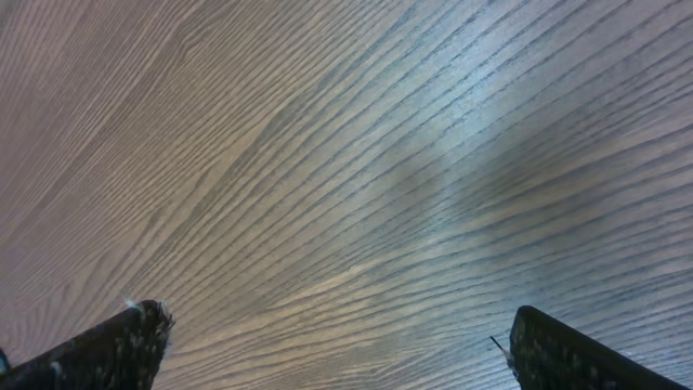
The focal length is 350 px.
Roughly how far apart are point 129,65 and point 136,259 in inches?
6.97

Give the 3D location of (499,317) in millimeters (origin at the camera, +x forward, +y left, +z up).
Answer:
(213, -95, -76)

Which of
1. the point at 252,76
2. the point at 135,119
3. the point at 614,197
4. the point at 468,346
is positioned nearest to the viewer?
the point at 614,197

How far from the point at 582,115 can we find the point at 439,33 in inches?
3.40

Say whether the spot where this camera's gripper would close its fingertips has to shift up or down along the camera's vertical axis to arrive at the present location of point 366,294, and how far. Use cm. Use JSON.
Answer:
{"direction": "down", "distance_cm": 3.5}

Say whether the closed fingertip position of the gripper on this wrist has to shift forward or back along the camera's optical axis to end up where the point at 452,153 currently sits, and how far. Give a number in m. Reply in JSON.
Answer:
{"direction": "forward", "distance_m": 0.111}

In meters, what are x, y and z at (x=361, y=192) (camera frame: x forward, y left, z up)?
(0.233, -0.012, 0.001)

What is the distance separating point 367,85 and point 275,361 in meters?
0.231

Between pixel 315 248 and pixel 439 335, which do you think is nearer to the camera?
pixel 439 335

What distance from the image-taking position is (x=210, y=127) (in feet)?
0.889

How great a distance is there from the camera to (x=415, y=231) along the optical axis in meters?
0.223

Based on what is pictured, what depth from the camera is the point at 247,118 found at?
0.841 feet

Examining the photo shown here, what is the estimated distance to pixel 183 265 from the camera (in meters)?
0.312

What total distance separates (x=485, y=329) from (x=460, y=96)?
0.143 metres

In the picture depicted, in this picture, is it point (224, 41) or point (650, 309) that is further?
point (224, 41)

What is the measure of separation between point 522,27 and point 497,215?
3.97 inches

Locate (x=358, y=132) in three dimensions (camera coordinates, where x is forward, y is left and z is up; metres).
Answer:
(0.225, -0.010, 0.039)

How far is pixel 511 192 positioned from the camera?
0.647 feet

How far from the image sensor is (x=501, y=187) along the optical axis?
199 mm

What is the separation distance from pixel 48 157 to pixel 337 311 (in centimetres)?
34.3

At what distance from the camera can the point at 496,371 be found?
0.220 meters

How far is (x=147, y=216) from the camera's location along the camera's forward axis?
31.8 centimetres

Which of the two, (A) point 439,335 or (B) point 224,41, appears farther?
(B) point 224,41

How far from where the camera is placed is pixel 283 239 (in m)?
0.264

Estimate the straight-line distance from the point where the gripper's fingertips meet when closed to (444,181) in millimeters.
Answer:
137

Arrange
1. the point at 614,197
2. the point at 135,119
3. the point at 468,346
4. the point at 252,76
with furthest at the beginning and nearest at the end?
the point at 135,119 > the point at 252,76 > the point at 468,346 > the point at 614,197

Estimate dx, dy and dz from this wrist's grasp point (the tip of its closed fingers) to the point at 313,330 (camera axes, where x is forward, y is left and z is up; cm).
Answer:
(17.5, 2.3, -7.1)
